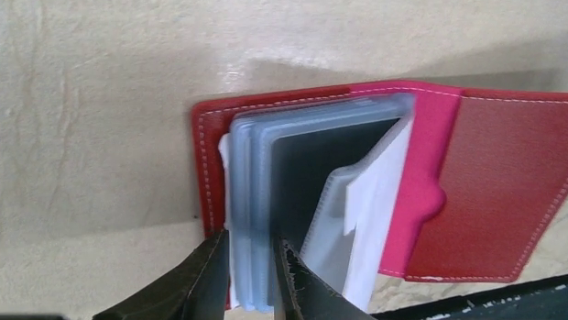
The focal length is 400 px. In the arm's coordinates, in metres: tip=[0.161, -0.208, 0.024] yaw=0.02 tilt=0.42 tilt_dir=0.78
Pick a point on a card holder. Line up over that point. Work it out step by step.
Card holder: pixel (518, 192)
Where the gripper would land: (249, 240)
Gap right in the picture ≈ 0.112 m
Gap up in the picture ≈ 0.010 m
Picture right, in the arm's axes = (cos(yaw), sin(yaw)) = (cos(0.02), sin(0.02)) = (1.000, 0.020)
Picture up, in the arm's axes = (-sin(yaw), cos(yaw)) = (-0.020, 1.000)
Move = gap right × picture right + gap up × picture up = 0.112 × (1.000, 0.020) + 0.010 × (-0.020, 1.000) = (0.112, 0.012) m
Target = tip + move = (0.161, -0.208) + (0.112, 0.012) = (0.273, -0.196) m
Distance to move = √(0.112² + 0.012²) = 0.113 m
Already lined up (within 0.02 m)? 0.113 ≥ 0.02, so no
